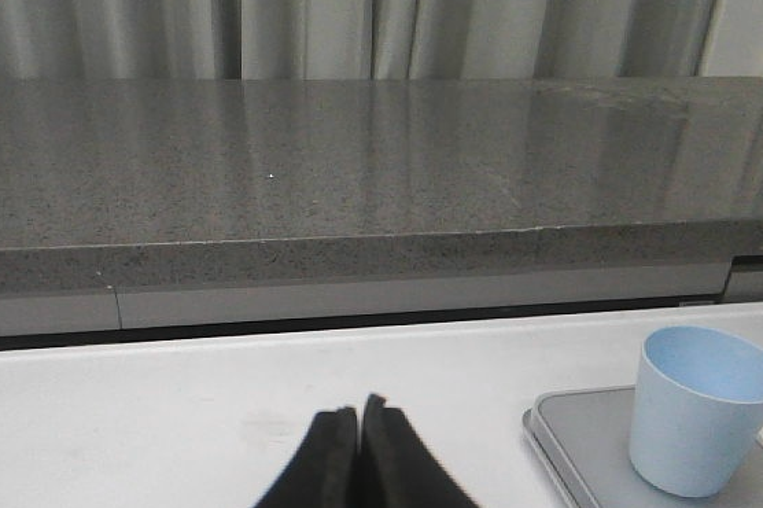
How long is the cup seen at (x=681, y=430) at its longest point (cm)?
9.9
